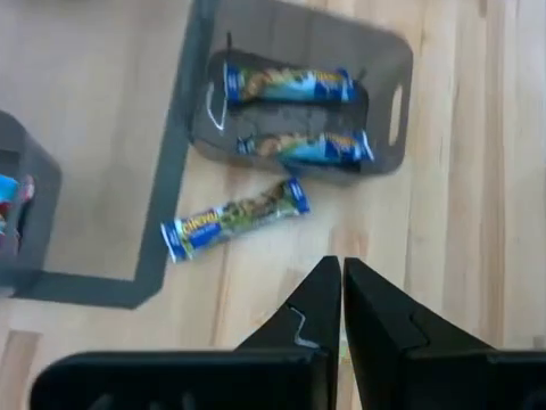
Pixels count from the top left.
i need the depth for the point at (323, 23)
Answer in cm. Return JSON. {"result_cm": 34.2}
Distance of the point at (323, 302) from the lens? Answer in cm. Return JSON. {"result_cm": 7.5}
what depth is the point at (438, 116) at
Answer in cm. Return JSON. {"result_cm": 41.1}
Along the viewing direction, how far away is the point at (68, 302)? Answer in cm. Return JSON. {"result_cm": 33.0}
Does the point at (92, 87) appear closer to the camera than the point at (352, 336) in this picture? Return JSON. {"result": false}
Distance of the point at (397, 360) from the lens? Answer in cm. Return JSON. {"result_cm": 5.8}
